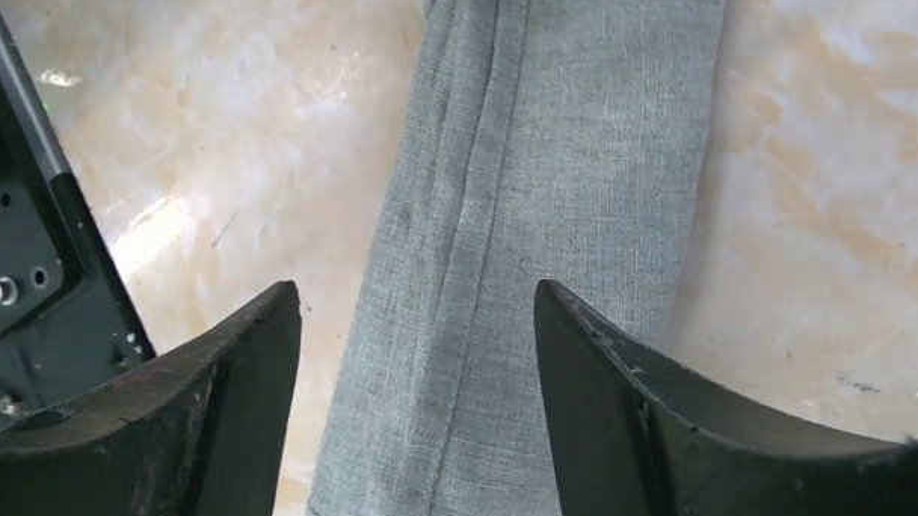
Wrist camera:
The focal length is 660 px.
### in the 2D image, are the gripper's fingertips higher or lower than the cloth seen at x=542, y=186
lower

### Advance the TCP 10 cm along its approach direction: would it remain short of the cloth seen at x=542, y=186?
no

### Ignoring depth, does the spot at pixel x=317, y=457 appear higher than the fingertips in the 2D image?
no

